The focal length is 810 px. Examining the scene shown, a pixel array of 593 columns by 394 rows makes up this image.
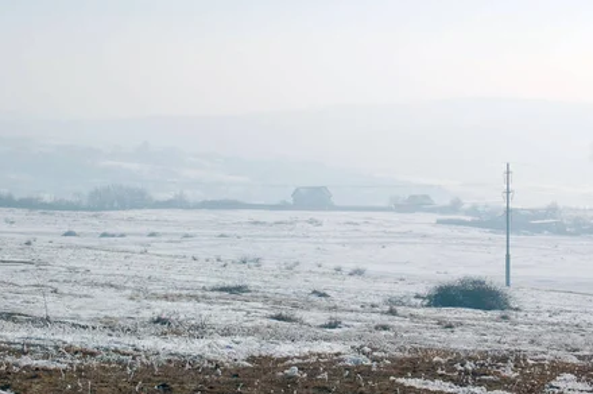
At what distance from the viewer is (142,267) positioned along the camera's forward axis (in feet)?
162

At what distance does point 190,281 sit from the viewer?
142ft

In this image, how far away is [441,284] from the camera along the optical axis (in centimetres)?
4415

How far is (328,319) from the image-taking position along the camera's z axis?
1239 inches

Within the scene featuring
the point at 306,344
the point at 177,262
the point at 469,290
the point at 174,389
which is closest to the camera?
the point at 174,389

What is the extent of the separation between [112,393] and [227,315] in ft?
51.6

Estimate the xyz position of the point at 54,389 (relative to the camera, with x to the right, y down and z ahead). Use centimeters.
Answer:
(-444, 353, 1460)

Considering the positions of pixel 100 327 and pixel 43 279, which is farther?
pixel 43 279

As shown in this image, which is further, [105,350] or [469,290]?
[469,290]

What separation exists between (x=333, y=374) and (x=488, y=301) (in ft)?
80.0

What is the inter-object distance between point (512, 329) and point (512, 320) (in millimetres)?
4057

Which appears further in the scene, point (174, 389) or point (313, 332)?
point (313, 332)

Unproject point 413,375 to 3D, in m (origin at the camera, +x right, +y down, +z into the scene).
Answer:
(2.76, 4.23, 19.05)

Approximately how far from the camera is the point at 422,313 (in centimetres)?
3569

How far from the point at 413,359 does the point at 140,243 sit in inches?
2236

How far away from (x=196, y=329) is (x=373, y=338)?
19.3 ft

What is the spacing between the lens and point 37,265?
4480 centimetres

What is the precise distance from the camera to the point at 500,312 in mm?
39043

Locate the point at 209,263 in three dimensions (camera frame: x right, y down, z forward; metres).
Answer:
(-6.08, 4.67, 56.17)

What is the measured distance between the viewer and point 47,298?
102 ft

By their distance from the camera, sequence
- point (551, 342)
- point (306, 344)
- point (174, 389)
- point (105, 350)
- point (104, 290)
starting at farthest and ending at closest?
point (104, 290) → point (551, 342) → point (306, 344) → point (105, 350) → point (174, 389)

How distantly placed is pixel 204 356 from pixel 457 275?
46081mm

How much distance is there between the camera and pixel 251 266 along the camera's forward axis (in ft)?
190
